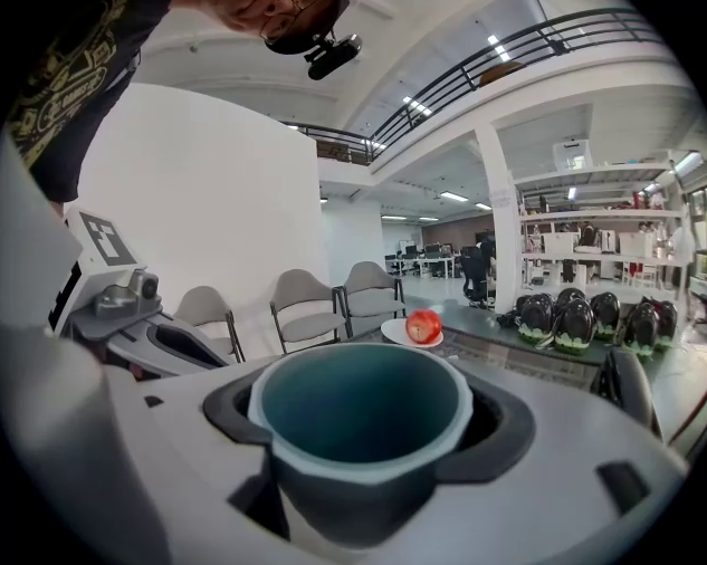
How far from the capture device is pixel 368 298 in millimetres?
1577

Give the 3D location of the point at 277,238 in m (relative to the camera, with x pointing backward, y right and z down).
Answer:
(-1.275, -0.613, -0.354)

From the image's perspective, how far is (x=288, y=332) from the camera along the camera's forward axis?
104.0 cm

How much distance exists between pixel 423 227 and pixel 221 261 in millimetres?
6541

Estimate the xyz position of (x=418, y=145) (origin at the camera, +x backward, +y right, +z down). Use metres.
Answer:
(-2.136, 1.020, -2.177)

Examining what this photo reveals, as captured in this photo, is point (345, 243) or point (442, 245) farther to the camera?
point (442, 245)

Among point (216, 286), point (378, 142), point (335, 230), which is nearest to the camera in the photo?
point (216, 286)

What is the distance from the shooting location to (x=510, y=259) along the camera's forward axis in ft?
4.719

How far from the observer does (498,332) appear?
1335 millimetres

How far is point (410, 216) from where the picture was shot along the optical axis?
5.267 metres

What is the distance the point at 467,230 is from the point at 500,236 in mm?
4503

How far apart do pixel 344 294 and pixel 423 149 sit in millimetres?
2546

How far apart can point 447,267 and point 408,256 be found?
141.3 cm

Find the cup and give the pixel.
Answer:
(364, 415)

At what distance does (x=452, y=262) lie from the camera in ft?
17.026

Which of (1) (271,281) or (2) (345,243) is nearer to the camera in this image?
(1) (271,281)

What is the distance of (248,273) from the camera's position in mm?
1187

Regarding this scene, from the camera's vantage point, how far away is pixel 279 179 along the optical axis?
1.223 meters
